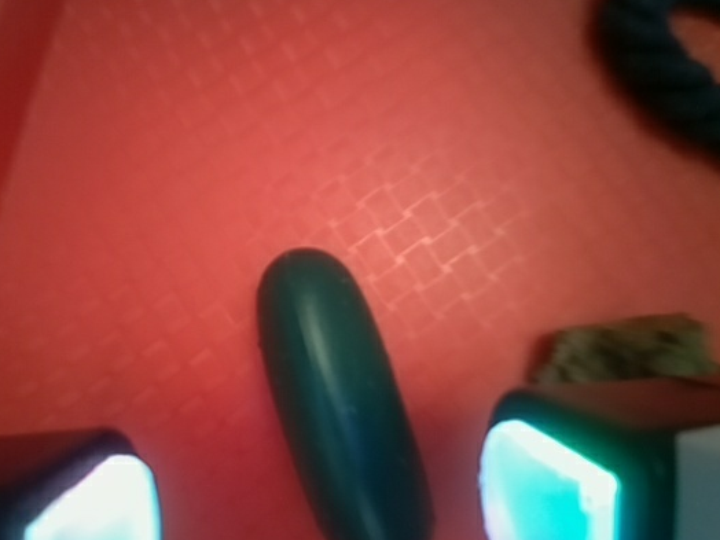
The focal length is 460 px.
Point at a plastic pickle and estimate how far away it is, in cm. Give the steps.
Location: (342, 410)
Edges: (285, 431), (399, 394)
Apparent span = sqrt((399 - 285)^2 + (431 - 394)^2) = 120 px
True span ≈ 2.4 cm
Distance = focal length * true span / apparent span = 460 * 2.4 / 120 = 9.2 cm
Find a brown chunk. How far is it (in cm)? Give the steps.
Location: (620, 348)
Edges: (544, 354), (709, 344)
Apparent span = sqrt((709 - 544)^2 + (354 - 344)^2) = 165 px
True span ≈ 3.2 cm
Distance = focal length * true span / apparent span = 460 * 3.2 / 165 = 8.9 cm
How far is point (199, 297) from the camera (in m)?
0.107
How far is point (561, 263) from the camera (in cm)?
11.0
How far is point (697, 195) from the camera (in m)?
0.112
